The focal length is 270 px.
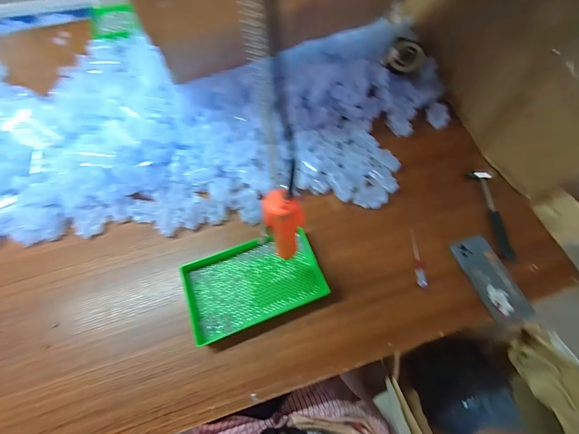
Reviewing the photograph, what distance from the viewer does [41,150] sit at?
1.836 ft

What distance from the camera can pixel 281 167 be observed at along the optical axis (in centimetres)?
57.5

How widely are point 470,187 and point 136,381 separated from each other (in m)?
0.75

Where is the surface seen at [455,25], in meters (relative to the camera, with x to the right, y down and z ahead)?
(0.395, -0.457, 0.632)

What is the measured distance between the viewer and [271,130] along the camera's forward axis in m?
0.59

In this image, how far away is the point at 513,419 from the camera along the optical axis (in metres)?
0.88

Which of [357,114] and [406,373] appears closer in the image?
[357,114]

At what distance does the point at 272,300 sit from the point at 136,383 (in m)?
0.26

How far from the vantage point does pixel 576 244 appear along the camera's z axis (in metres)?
0.78

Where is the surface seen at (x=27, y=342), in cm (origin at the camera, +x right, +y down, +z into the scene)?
(-45.4, 21.7, 45.9)

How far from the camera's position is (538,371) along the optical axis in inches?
22.51

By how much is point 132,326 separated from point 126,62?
66.4 cm

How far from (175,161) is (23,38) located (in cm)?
104.2

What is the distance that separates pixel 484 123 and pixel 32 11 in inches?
83.53

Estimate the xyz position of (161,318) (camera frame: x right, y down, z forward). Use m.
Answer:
(-0.233, 0.186, 0.483)

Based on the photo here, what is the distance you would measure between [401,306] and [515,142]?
42.4 cm

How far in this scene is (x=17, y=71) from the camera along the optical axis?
1031 millimetres

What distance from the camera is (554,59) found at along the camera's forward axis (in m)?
0.44

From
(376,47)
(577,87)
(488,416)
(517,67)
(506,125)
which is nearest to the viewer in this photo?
(577,87)

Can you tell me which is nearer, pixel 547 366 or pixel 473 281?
pixel 473 281

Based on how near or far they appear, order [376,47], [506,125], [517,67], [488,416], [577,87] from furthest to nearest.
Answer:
[488,416], [376,47], [506,125], [517,67], [577,87]

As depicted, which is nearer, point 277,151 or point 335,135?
point 277,151

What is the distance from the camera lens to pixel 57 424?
0.41 metres
